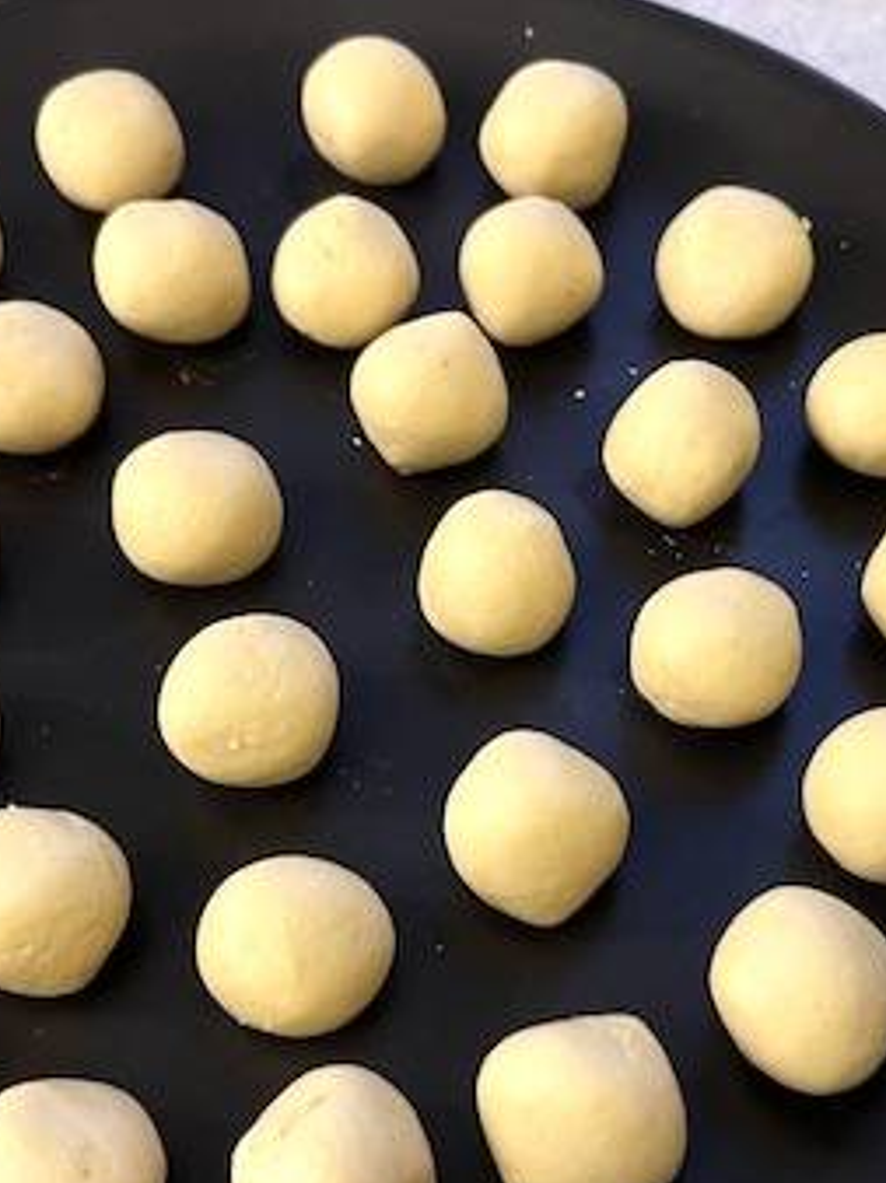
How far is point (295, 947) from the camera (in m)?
0.257
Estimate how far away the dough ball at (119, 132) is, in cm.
33.3
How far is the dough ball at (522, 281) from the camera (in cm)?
32.0
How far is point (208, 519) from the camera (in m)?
0.296
